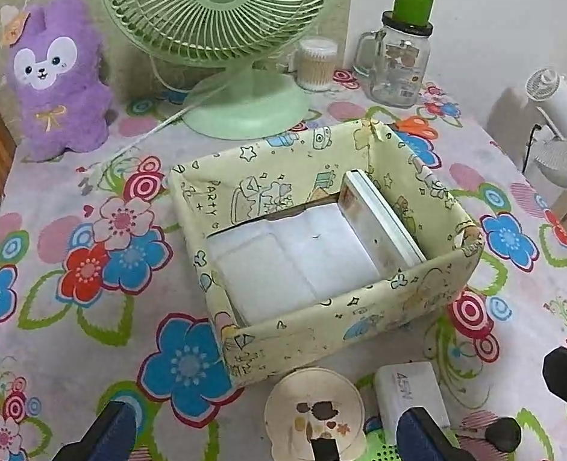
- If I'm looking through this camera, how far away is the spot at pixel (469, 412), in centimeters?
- roughly 25.3 centimeters
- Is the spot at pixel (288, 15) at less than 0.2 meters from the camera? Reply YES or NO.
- NO
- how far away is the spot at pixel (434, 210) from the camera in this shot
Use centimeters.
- roughly 28.1 centimeters
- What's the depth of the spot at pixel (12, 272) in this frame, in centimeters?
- roughly 32.2 centimeters
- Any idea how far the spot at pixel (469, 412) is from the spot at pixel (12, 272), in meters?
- roughly 0.471 meters
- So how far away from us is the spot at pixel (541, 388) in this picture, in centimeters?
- roughly 26.5 centimeters
